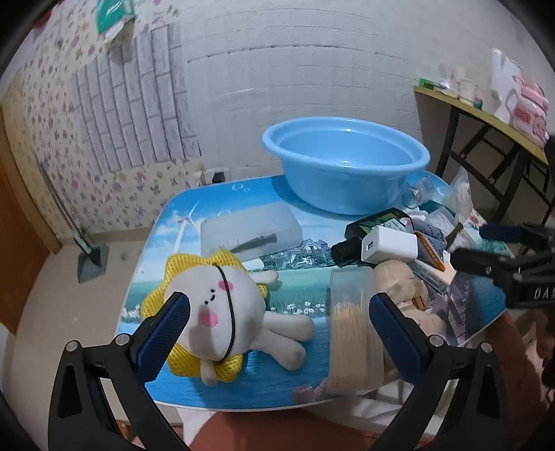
Length of the frosted flat pouch (longest side)? Use a full sentence. Measured end to end, the frosted flat pouch is approximately 11.1 centimetres.
which one closer to camera, the frosted flat pouch or the yellow frill? Use a full sentence. Looking at the frosted flat pouch and the yellow frill, what sits nearer the lens is the yellow frill.
Compute the norm of the vector from the beige plush at (401,281) to the frosted flat pouch at (249,232). Use a full sentence. Between the beige plush and the frosted flat pouch, the distance is 16.0 centimetres.
So how far away from us is the beige plush in this picture? Use a full sentence. The depth of the beige plush is 14.6 centimetres.
